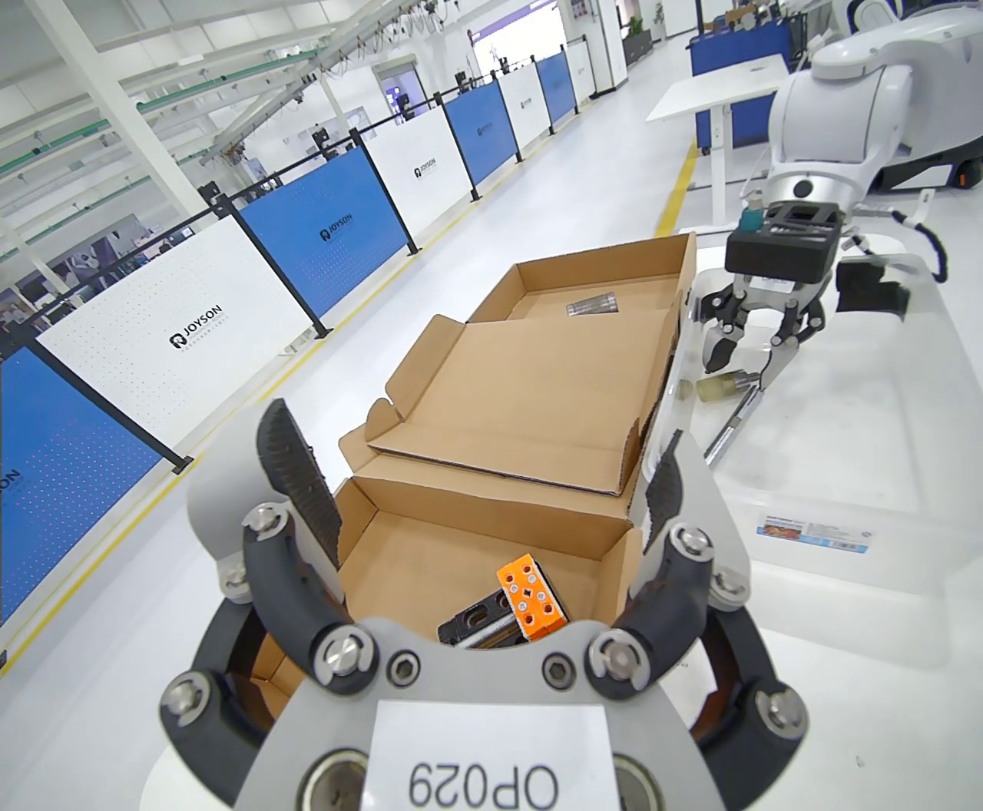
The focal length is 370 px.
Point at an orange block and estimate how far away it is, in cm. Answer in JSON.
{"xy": [537, 612], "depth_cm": 26.0}
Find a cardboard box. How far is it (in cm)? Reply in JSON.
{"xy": [531, 392], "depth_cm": 44.2}
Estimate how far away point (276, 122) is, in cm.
418.0
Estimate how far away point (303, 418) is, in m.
2.253
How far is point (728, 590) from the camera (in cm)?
7.7
